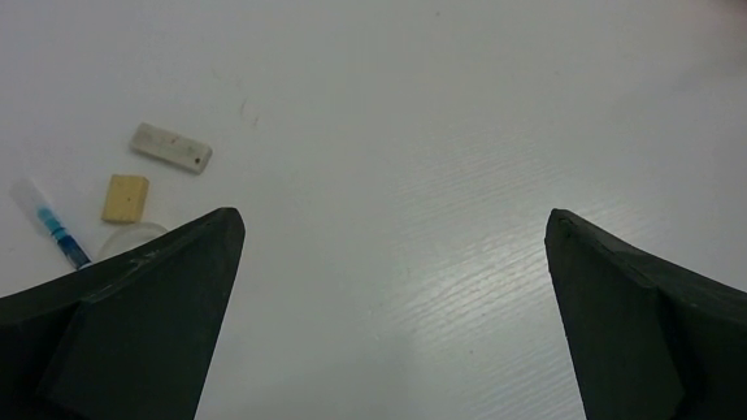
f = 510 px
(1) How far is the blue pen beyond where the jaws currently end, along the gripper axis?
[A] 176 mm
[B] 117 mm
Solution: B
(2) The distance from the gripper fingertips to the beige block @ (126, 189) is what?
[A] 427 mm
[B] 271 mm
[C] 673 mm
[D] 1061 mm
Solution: B
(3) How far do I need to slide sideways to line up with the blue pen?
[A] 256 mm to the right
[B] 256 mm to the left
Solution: B
